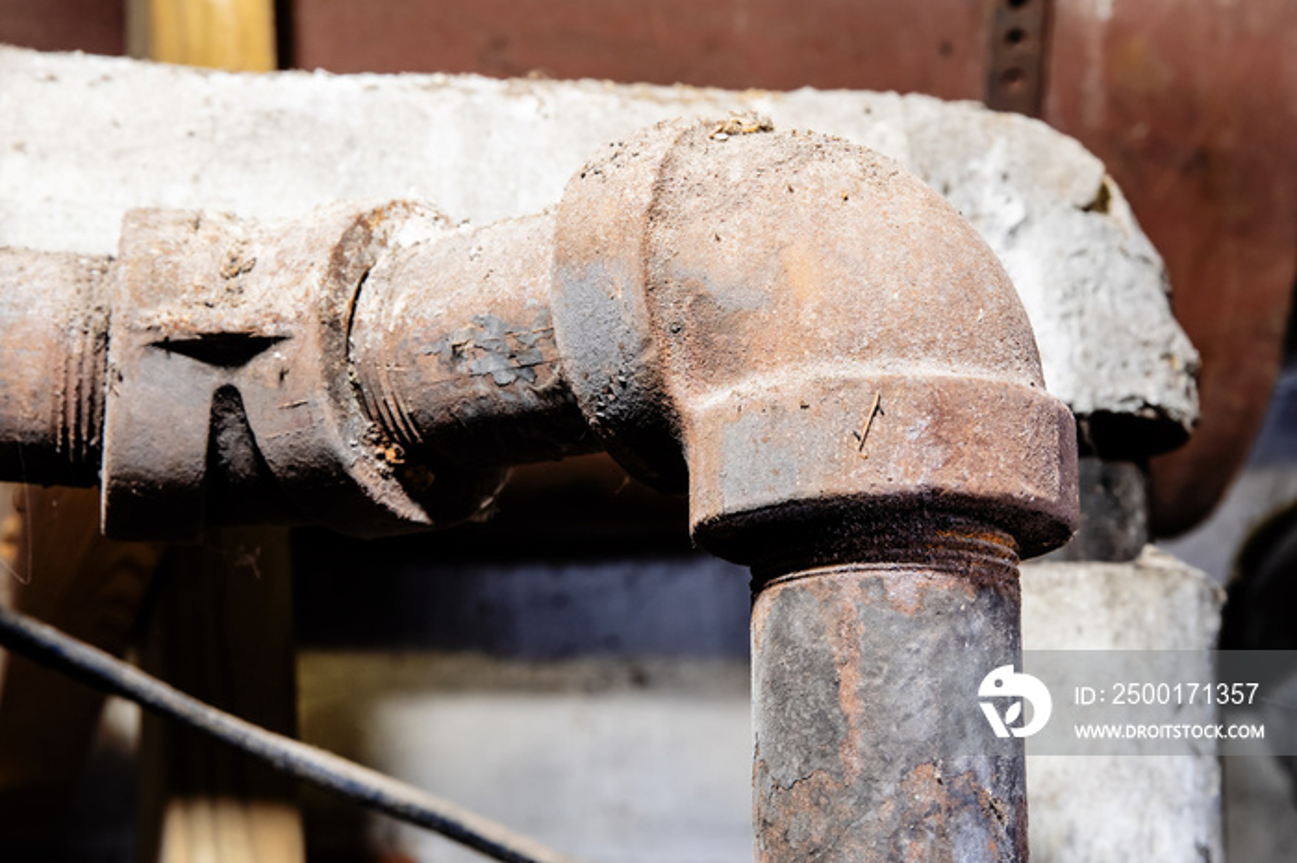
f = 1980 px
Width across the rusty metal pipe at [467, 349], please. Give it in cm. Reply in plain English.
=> A gripper closing on the rusty metal pipe at [467, 349] needs an opening of about 5.6cm.
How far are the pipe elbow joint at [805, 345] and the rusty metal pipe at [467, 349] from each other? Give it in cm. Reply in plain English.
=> The Euclidean distance from the pipe elbow joint at [805, 345] to the rusty metal pipe at [467, 349] measures 8.7cm.
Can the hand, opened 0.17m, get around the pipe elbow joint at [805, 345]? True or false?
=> true
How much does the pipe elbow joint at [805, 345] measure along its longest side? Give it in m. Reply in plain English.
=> The object referred to as the pipe elbow joint at [805, 345] is roughly 0.127m long.
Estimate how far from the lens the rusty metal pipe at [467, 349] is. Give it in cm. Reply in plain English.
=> The rusty metal pipe at [467, 349] appears at a camera distance of 46.0cm.
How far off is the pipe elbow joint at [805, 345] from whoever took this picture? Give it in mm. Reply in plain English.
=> The z-distance from the camera to the pipe elbow joint at [805, 345] is 416mm.
